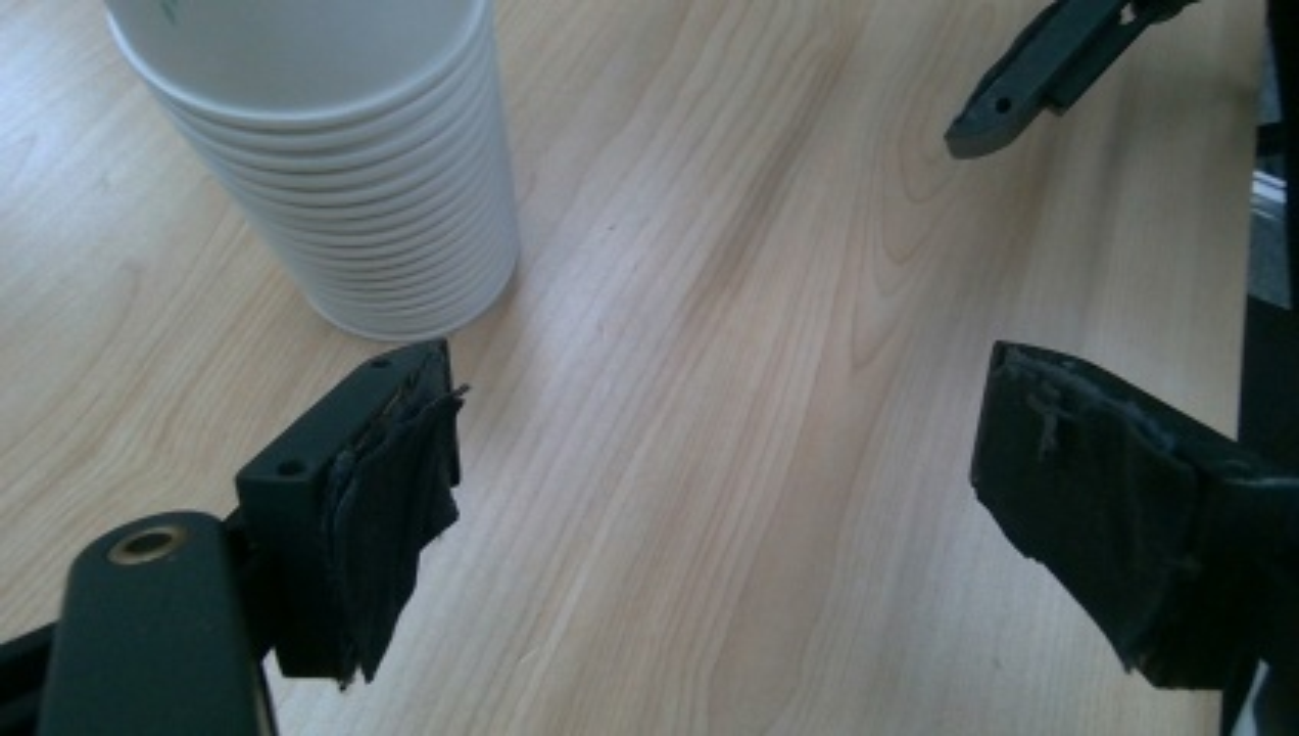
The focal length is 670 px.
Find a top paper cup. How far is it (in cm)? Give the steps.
Pixel: (286, 65)
Edges: (133, 64), (445, 64)
Apparent size = 445 − 133 = 312 px
Actual size ≈ 5.6 cm
Distance from the camera = focal length × actual size / apparent size = 670 × 5.6 / 312 = 12.0 cm
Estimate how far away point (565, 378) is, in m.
0.21
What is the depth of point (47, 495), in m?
0.18
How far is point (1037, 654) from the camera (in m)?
0.19
